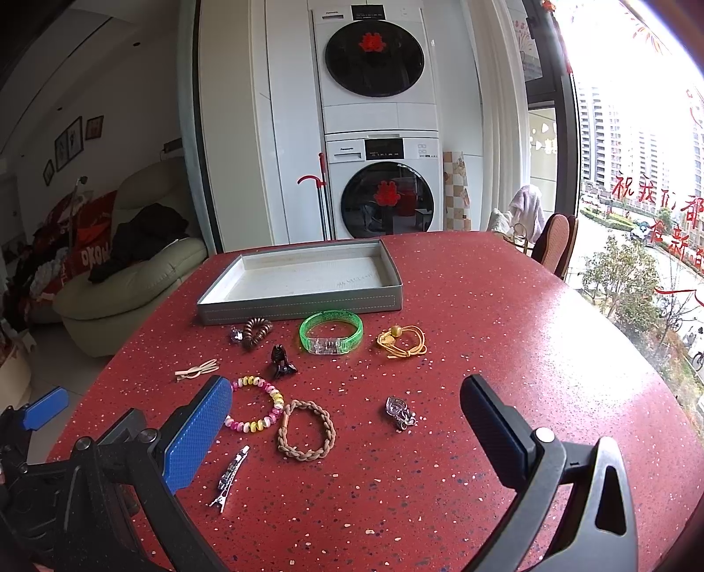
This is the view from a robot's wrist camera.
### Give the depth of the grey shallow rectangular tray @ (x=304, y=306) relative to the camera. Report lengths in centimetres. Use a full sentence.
The distance between the lens and the grey shallow rectangular tray @ (x=304, y=306) is 34.9 centimetres.

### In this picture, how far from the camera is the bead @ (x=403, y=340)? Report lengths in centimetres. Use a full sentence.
From the lens, the bead @ (x=403, y=340) is about 30.1 centimetres away.

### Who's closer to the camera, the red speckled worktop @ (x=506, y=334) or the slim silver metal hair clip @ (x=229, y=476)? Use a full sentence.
Between the red speckled worktop @ (x=506, y=334) and the slim silver metal hair clip @ (x=229, y=476), the lens is nearest to the slim silver metal hair clip.

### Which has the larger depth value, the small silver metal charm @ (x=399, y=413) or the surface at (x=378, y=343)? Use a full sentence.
In this photo, of the small silver metal charm @ (x=399, y=413) and the surface at (x=378, y=343), the more distant one is the surface at (x=378, y=343).

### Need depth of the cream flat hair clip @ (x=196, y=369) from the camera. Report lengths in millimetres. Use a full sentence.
The range from the camera to the cream flat hair clip @ (x=196, y=369) is 278 millimetres.

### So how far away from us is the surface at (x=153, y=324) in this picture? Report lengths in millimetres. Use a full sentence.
The surface at (x=153, y=324) is at a depth of 388 millimetres.

